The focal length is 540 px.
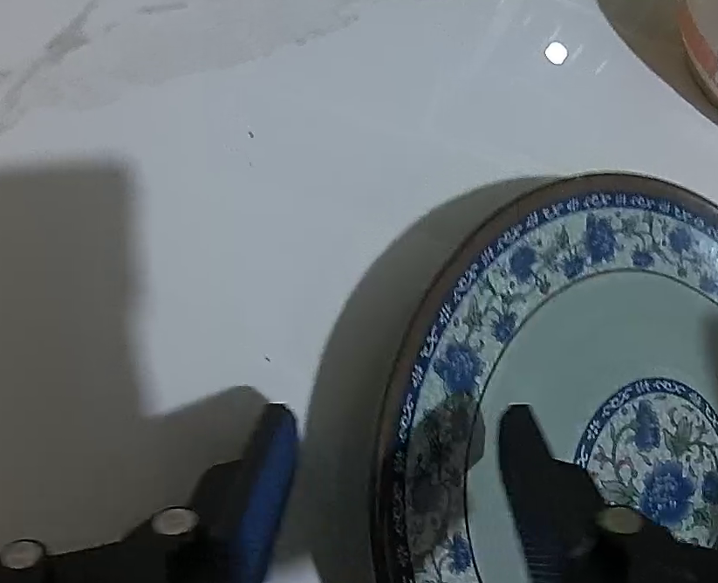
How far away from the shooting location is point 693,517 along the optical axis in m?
0.137

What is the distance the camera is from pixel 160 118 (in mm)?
157

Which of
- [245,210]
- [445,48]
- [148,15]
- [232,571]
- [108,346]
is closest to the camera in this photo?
[232,571]

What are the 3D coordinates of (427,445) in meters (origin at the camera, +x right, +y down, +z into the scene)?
(0.016, 0.036, 0.122)

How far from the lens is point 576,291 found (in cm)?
15.1

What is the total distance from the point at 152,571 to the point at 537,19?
248mm

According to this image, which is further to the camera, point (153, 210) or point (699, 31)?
point (699, 31)

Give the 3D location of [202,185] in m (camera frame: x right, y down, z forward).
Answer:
(-0.046, -0.031, 0.151)

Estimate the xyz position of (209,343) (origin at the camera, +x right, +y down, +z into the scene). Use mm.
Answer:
(-39, 14, 136)

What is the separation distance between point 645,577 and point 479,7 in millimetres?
222

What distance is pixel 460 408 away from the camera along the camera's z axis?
130mm

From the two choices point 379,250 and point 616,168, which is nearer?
point 379,250

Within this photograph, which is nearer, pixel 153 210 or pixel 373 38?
pixel 153 210

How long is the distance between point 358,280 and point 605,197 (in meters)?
0.082

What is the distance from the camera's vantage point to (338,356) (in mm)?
141

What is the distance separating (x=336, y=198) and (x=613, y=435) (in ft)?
0.357

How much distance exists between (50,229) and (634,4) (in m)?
0.304

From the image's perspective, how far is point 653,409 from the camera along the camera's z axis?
0.483 ft

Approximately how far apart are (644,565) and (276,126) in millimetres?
152

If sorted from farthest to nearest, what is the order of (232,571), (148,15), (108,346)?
1. (148,15)
2. (108,346)
3. (232,571)

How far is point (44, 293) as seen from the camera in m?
0.131

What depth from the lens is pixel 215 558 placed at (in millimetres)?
74

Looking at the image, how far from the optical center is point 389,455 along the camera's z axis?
11.3cm
